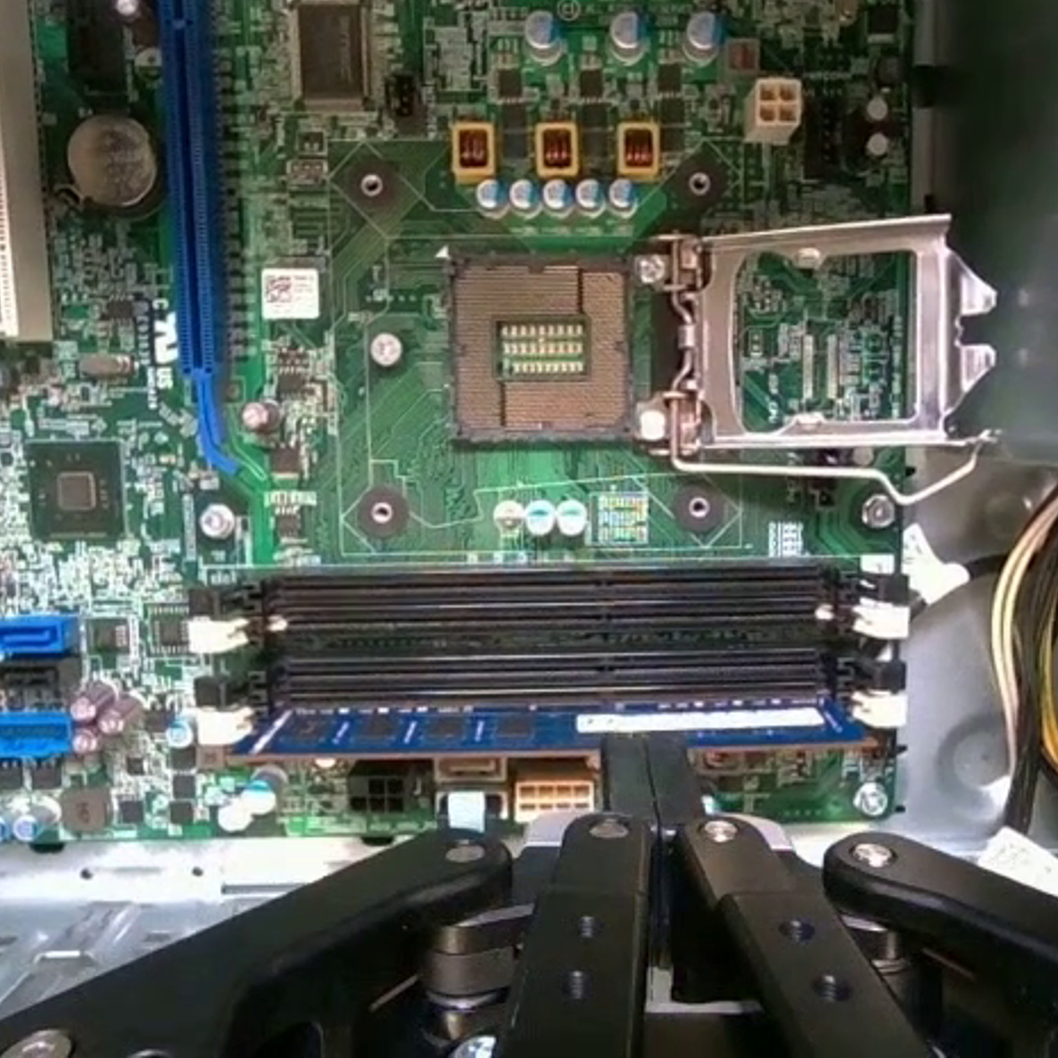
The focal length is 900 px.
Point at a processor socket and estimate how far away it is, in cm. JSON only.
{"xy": [544, 346], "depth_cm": 20.8}
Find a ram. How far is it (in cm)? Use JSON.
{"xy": [531, 722], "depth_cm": 20.3}
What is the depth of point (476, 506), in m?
0.213
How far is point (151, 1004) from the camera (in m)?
0.080
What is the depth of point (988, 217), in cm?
18.9
